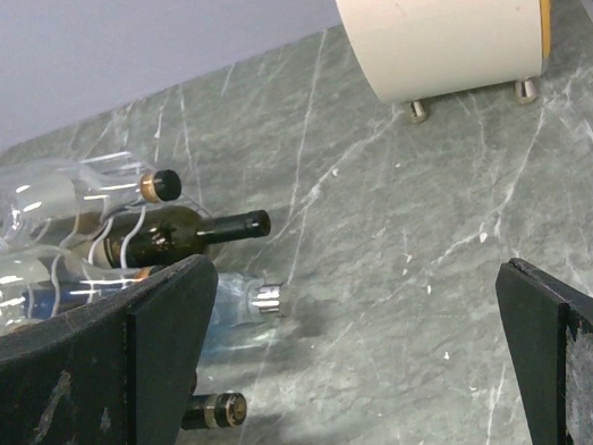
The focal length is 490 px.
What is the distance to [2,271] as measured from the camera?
46.4cm

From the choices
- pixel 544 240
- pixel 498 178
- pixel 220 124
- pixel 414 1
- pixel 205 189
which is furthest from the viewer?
pixel 220 124

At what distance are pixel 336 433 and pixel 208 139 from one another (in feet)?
1.41

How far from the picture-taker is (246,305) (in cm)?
48.5

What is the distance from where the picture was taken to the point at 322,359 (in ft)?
1.60

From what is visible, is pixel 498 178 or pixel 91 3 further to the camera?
pixel 91 3

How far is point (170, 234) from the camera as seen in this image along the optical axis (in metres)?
0.56

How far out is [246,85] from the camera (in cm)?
72.3

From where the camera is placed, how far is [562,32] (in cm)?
53.7

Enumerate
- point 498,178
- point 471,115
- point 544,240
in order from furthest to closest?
point 471,115 > point 498,178 > point 544,240

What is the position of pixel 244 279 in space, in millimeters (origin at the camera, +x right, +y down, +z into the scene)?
(-48, 55, 489)

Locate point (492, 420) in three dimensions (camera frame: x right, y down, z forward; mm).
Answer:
(165, 167, 397)

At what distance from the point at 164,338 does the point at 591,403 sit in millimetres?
91

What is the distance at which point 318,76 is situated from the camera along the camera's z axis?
0.67 metres

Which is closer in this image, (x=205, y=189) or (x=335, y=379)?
(x=335, y=379)

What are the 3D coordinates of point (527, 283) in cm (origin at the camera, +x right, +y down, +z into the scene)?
(5.7, 1.5, 11.4)

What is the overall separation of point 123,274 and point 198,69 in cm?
43.4

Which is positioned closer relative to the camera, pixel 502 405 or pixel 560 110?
pixel 502 405

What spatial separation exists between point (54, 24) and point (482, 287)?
654 millimetres

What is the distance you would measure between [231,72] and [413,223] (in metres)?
0.40

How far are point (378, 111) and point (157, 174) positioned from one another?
0.916 feet

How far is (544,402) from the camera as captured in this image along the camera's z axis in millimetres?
103

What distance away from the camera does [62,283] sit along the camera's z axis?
1.486 feet
